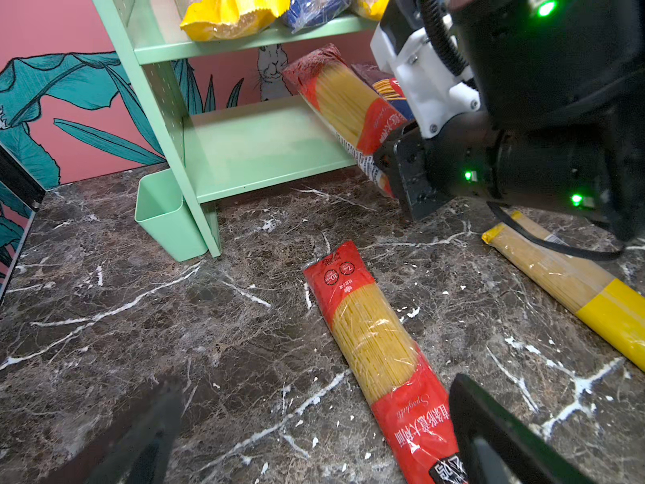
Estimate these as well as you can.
The yellow bag seen at (215,19) won't move. To reach it, does the red-ended pack seen at (406,394) go up or down in the image?
up
can you tell me if the red-ended pack seen at (406,394) is down or up from the yellow-ended pack seen at (559,269) in the picture?
down
depth check: moving the yellow bag seen at (215,19) to the yellow-ended pack seen at (559,269), does it go closer to the camera or farther from it?
farther
Find the yellow bag seen at (215,19) in the image. Is the yellow-ended pack seen at (559,269) to the right or left of it?
right
Horizontally in the photo, is the path from the red-ended pack seen at (406,394) to the yellow bag seen at (215,19) to the right or to the left?
left
